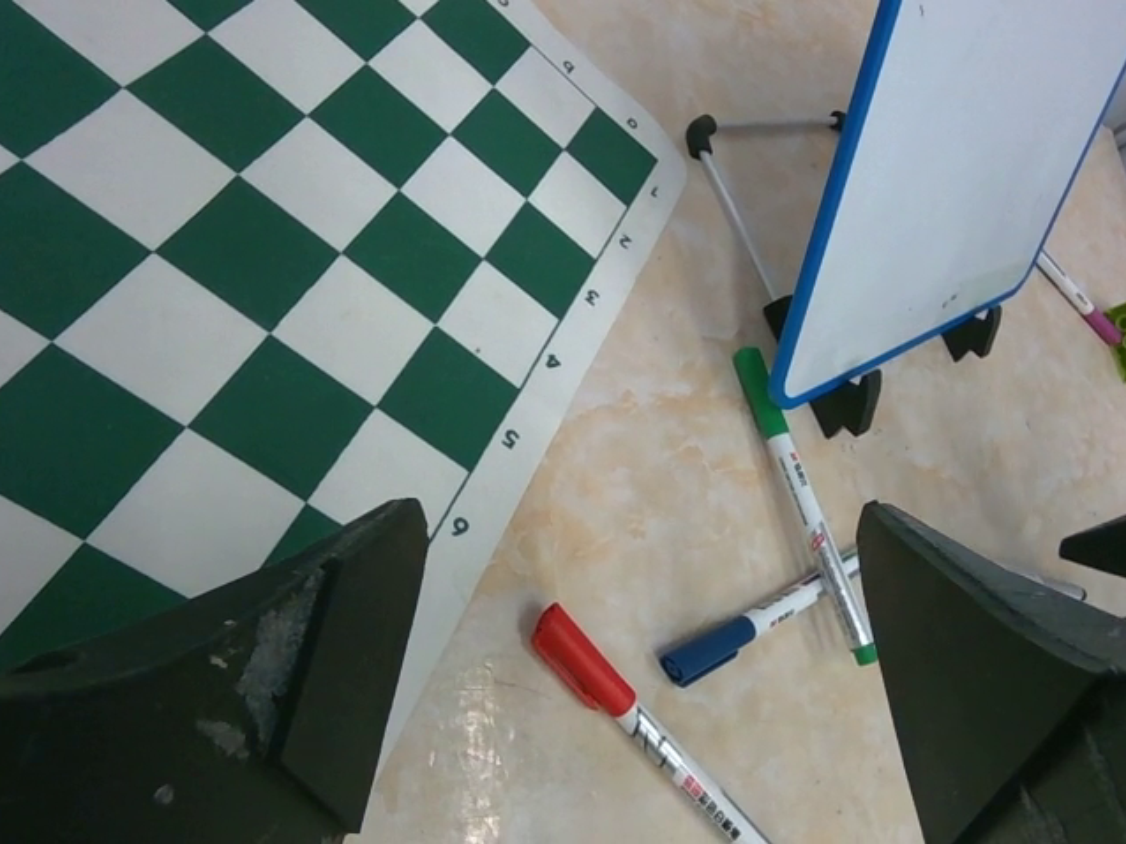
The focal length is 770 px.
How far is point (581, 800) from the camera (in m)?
0.24
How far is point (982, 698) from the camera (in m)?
0.09
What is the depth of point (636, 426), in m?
0.30
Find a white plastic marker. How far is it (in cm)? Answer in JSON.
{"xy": [750, 366], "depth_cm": 33.7}
